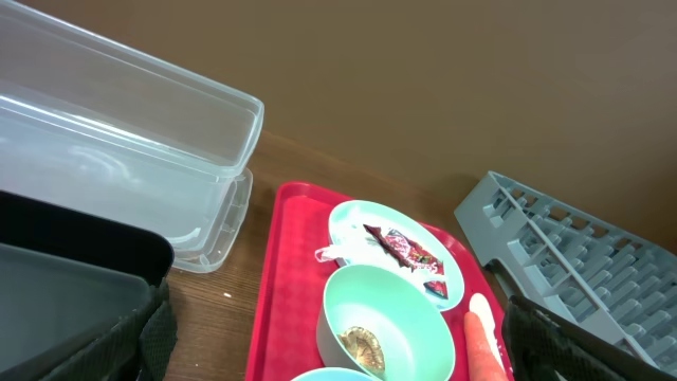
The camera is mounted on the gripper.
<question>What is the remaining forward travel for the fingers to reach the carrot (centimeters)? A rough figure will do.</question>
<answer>15</answer>
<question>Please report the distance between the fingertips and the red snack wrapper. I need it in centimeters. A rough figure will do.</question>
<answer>34</answer>
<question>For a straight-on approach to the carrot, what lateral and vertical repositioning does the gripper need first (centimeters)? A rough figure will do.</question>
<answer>right by 14; down by 22</answer>
